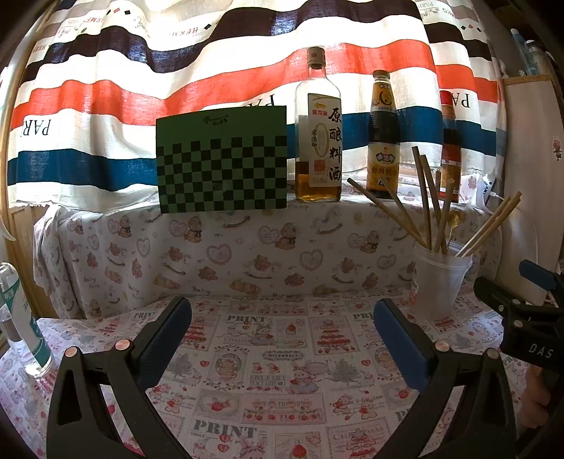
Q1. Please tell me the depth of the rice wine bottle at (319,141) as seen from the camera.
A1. Around 11.1 inches

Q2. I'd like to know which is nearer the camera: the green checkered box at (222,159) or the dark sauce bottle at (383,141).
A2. The green checkered box

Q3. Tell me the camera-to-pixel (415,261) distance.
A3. Around 10.4 inches

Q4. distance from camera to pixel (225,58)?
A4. Around 10.2 inches

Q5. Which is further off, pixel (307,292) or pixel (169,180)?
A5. Pixel (307,292)

